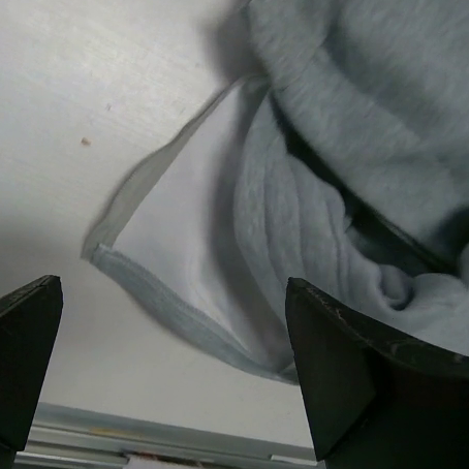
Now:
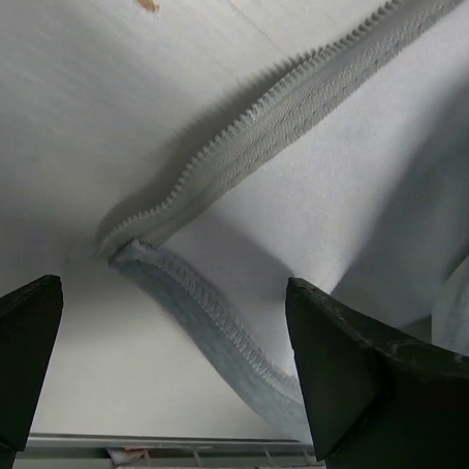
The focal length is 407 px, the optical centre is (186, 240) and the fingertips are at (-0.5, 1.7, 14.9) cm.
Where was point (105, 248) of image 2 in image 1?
[87, 251]
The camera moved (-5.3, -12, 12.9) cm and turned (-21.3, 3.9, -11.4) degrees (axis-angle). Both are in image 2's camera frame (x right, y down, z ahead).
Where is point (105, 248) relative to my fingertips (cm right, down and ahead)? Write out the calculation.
Same point in image 1: (87, 251)
Lens distortion: small
Without the rotation = (87, 251) rotated by (21.3, -3.9, 11.4) degrees = (64, 68)
Parallax in y = 68 - 248 = -180 px
Pixels from centre = 68 - 240 = -172 px
Depth = (focal length * move down - pixels from centre * move ahead) / parallax = (407 * (-12) - (-172) * 12.9) / (-180) = (-4884 - (-2218.8)) / (-180) = -2665.2 / (-180) = 14.8 cm
Right of the camera = (x - centre x) * depth / focal length = (105 - 186) * 14.8 / 407 = -2.9 cm
Down from the camera = (y - centre y) * depth / focal length = (248 - 240) * 14.8 / 407 = 0.3 cm
From the fingertips = (right, down, depth) - fingertips = (-2.9, 0.3, 14.8) - (-0.5, 1.7, 14.9) = (-2.4, -1.4, -0.1) cm
Would the fingertips close on that exact spot? maybe
